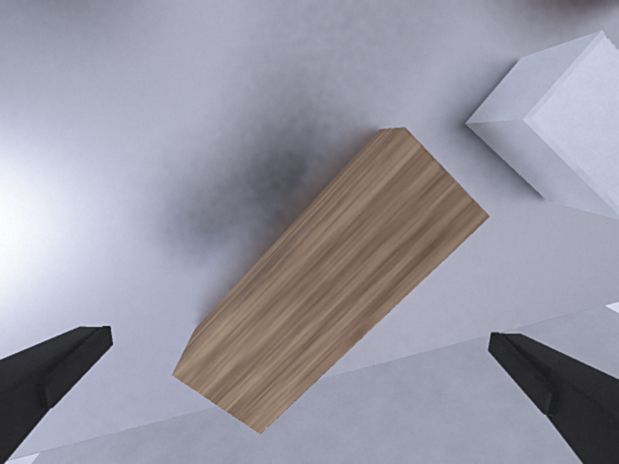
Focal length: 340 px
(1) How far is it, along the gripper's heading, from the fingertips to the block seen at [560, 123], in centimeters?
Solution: 0.9 cm
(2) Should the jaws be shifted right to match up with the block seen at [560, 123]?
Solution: yes
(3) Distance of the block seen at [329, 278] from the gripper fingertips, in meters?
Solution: 0.018 m
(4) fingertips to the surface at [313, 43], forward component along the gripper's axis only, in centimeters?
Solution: 3.8 cm
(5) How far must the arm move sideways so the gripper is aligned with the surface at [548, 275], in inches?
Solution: right by 3.8 in
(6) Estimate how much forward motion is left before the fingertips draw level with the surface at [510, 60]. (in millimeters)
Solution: 41 mm
